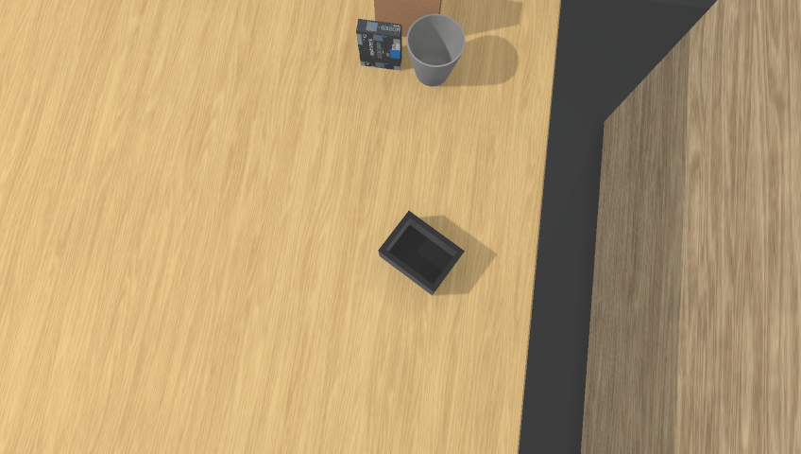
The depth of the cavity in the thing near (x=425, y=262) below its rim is 3.4 centimeters.
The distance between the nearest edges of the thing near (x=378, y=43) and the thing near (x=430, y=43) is 0.7 centimeters.
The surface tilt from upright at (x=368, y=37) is 1°.
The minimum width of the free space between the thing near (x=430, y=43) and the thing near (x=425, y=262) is 16.1 centimeters.
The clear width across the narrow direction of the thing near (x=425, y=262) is 4.4 centimeters.
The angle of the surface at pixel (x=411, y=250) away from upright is 90°.
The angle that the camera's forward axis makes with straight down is 12°.
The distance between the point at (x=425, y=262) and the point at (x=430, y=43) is 26.6 centimeters.
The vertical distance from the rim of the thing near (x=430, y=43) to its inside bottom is 6.5 centimeters.
